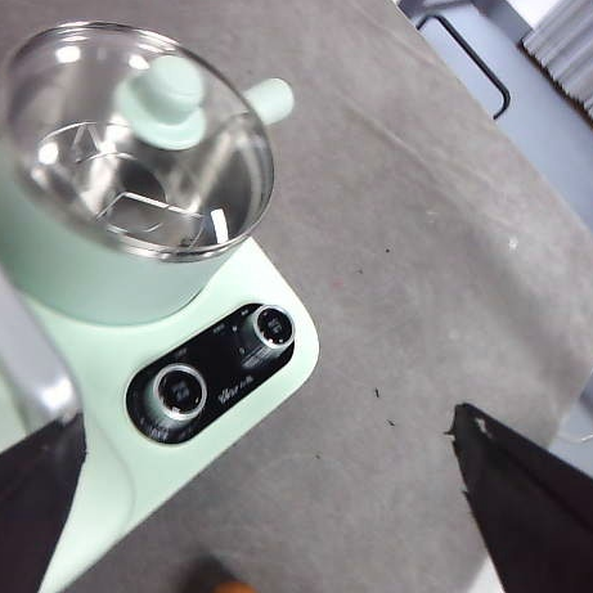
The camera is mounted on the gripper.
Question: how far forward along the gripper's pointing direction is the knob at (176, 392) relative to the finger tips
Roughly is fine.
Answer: The knob at (176, 392): 19 cm.

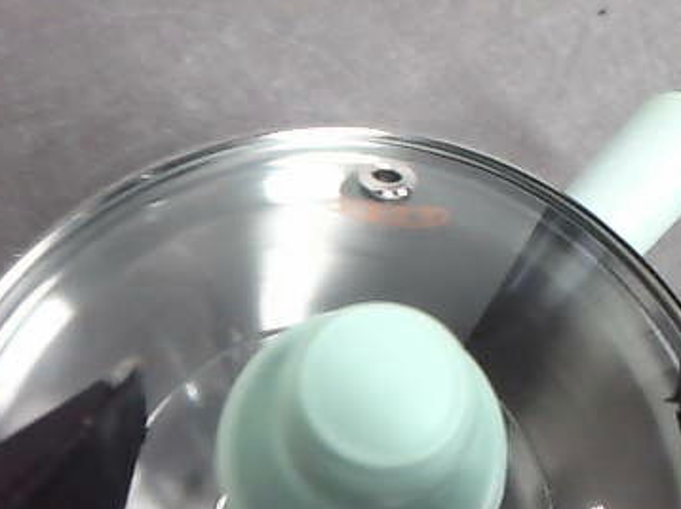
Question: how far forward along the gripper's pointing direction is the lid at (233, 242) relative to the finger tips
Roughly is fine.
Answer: The lid at (233, 242): 7 cm.

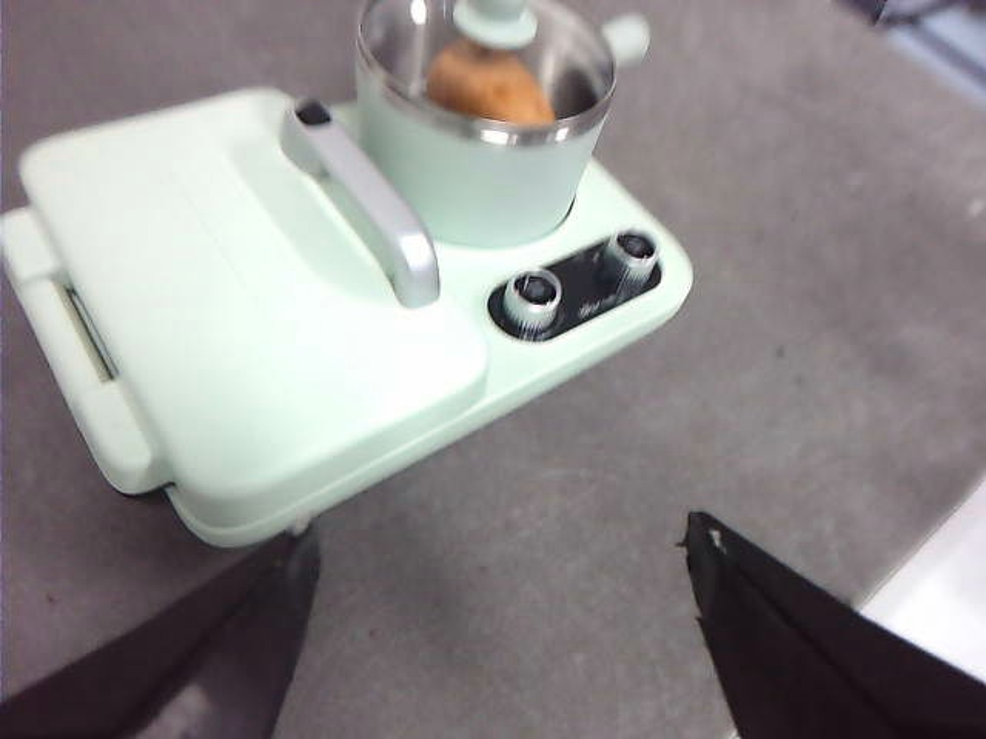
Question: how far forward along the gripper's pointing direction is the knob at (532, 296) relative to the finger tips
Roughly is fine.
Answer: The knob at (532, 296): 30 cm.

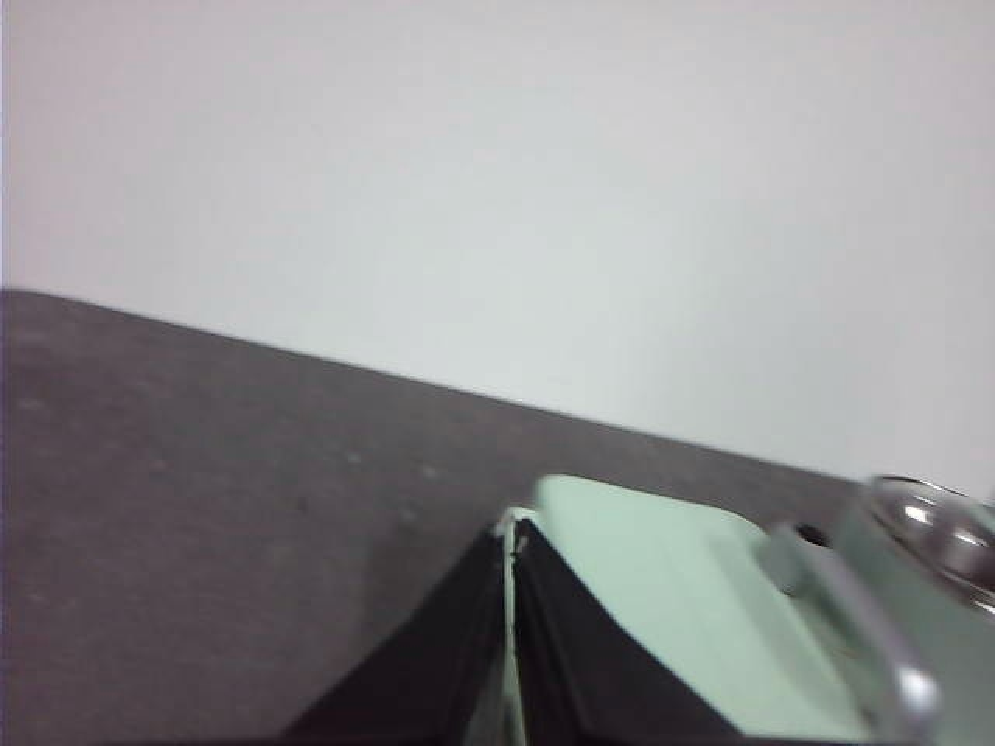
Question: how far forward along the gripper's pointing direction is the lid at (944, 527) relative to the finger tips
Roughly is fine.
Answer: The lid at (944, 527): 28 cm.

